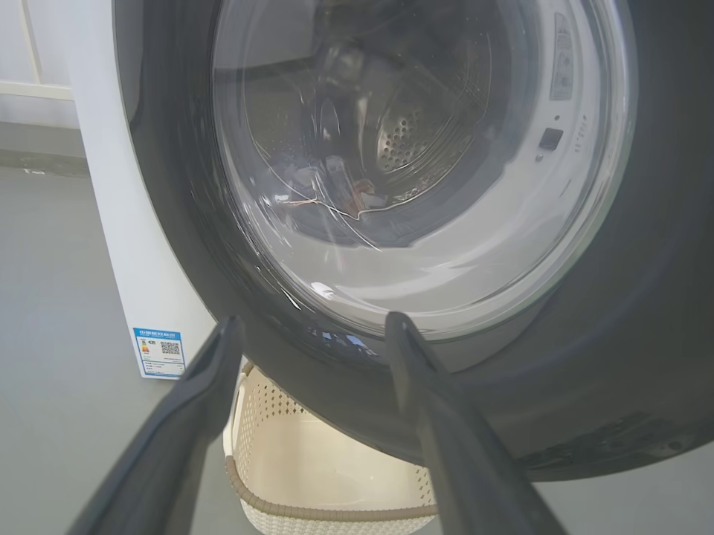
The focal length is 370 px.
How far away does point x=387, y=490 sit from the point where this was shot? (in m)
0.512
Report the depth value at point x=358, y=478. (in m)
0.516
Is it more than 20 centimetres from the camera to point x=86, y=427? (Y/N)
Y
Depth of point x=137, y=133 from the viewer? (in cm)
31.0
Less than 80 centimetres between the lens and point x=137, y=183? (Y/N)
Y
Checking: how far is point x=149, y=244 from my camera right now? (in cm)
40.6
